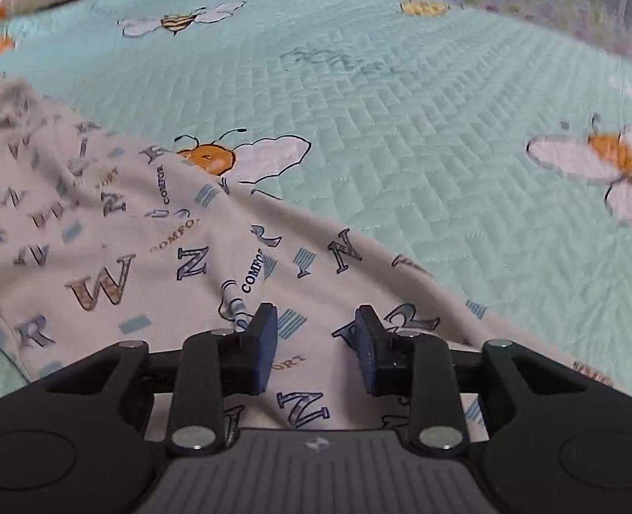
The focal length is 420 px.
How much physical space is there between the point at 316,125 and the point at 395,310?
18.3 centimetres

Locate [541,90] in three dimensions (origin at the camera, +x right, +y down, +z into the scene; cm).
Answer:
(22.8, -16.2, 35.3)

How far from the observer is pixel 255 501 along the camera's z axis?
0.047 m

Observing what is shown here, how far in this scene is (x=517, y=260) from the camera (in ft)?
0.654

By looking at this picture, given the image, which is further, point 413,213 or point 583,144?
point 583,144

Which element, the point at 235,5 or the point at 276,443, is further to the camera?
the point at 235,5

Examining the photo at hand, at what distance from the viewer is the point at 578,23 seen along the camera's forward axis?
64.3cm

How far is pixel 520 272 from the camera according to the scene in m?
0.193

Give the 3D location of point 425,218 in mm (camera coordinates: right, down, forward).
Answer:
(60, -20, 222)

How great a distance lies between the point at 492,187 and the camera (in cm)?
24.3

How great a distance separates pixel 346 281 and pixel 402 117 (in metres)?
0.189

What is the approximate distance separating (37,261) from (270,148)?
168mm

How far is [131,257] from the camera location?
0.535 ft

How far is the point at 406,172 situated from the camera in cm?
25.4

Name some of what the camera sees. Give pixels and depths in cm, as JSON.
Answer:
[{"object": "trouser leg", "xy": [138, 254], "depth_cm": 16.4}]

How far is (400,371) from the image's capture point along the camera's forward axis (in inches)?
3.65

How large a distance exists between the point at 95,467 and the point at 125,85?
15.54 inches

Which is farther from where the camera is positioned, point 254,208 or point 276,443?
point 254,208
